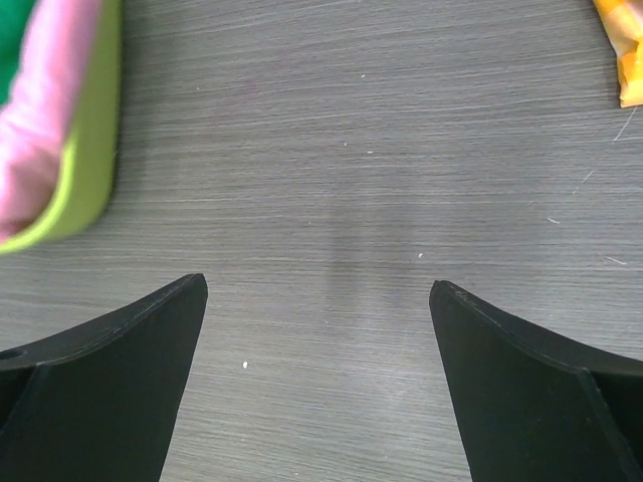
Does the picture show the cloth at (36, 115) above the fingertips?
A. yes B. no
A. yes
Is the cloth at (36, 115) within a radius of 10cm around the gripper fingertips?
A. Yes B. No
B. No
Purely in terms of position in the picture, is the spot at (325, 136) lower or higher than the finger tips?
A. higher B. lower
A. higher
